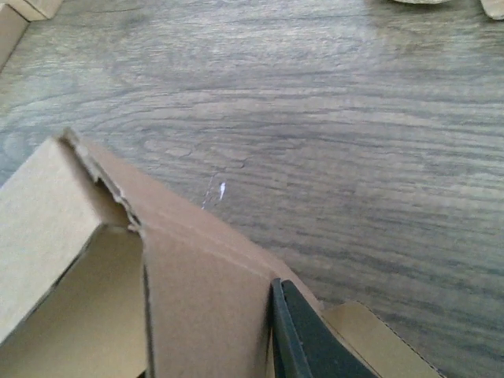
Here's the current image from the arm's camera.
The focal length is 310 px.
(1) Distance between end-effector fingertips and the box @ (158, 315)?
Solution: 5.2 centimetres
